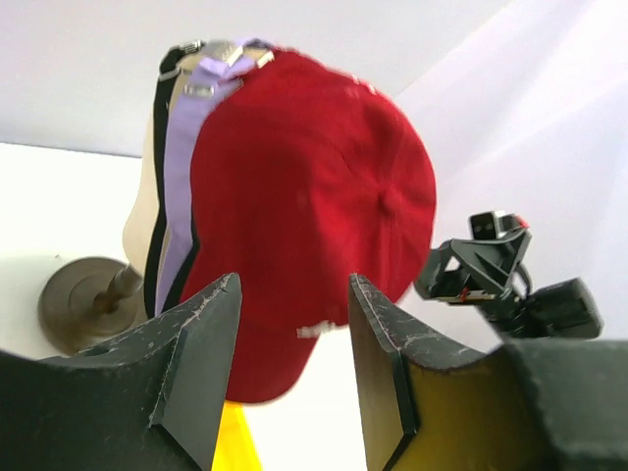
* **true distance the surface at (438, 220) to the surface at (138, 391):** 86.1 cm
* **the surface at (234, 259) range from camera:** 25.1 cm
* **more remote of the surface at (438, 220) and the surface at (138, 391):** the surface at (438, 220)
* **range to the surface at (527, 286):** 47.5 cm
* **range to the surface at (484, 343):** 81.4 cm
